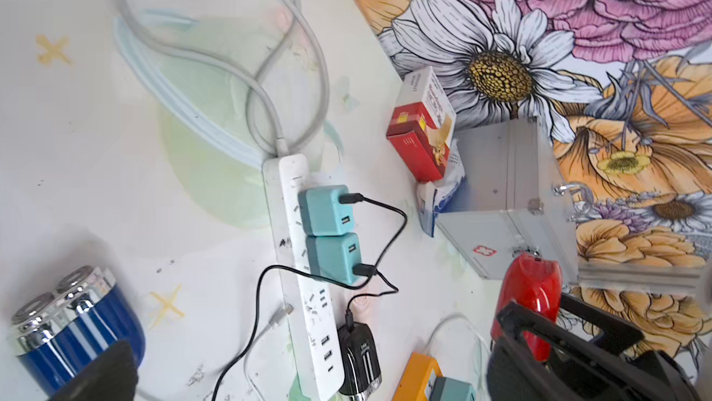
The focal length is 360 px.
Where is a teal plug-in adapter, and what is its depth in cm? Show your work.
Location: (328, 219)
Edge pixels: (300, 215), (351, 208)
Apparent size = √((351 − 300)² + (215 − 208)²) = 51 px
Actual size ≈ 5.0 cm
Depth = focal length × actual size / apparent size = 360 × 5.0 / 51 = 35.3 cm
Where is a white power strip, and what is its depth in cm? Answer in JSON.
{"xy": [286, 172], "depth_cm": 34.5}
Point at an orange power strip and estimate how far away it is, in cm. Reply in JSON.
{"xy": [414, 389], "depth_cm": 46.5}
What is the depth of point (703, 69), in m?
0.448
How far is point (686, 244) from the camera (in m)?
0.680
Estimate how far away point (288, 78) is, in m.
0.400
